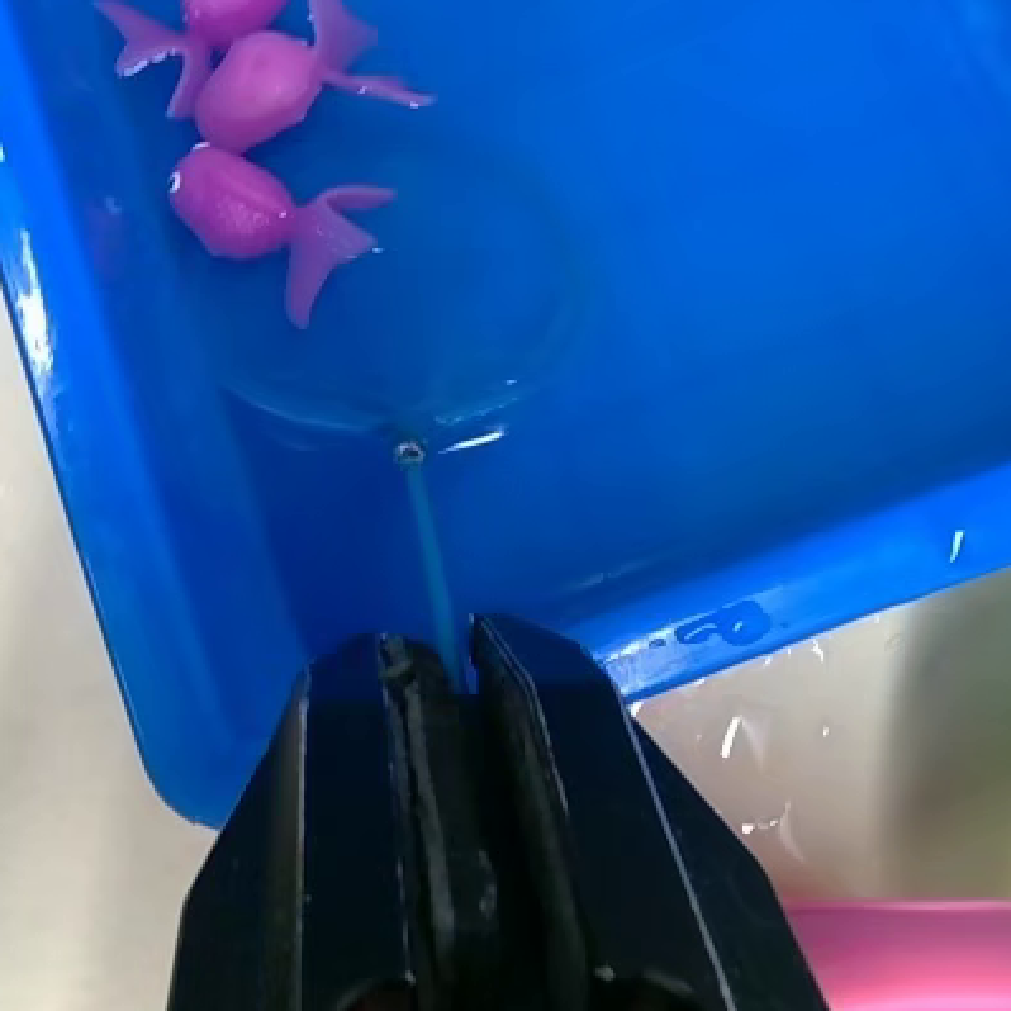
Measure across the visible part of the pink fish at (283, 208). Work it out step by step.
Real span ≈ 3.1 cm
Endpoints: (207, 145), (347, 261)
Span in the image = √((347 - 207)² + (261 - 145)²) = 182 px
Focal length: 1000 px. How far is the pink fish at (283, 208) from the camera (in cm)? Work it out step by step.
Distance = focal length × real span / span in the image = 1000 × 3.1 / 182 = 17.0 cm
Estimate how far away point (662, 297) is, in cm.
17.4
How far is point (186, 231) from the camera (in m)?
0.170
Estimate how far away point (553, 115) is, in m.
0.178
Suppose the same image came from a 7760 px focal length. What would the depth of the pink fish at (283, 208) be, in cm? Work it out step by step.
Distance = focal length × real span / span in the image = 7760 × 3.1 / 182 = 132.2 cm
